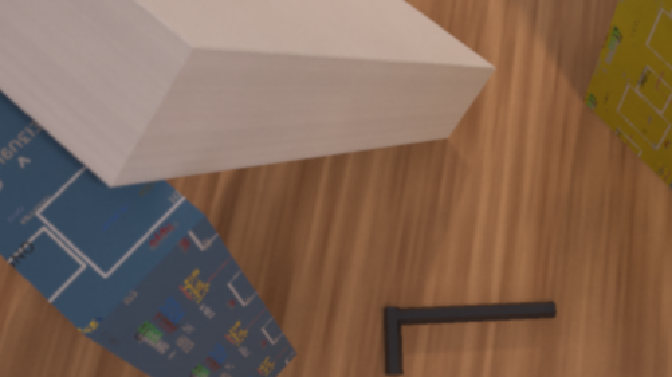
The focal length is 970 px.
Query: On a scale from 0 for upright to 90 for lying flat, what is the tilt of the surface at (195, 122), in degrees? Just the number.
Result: 0
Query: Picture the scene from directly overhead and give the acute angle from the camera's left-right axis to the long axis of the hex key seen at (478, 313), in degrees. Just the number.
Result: 1
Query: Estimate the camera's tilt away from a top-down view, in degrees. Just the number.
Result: 21
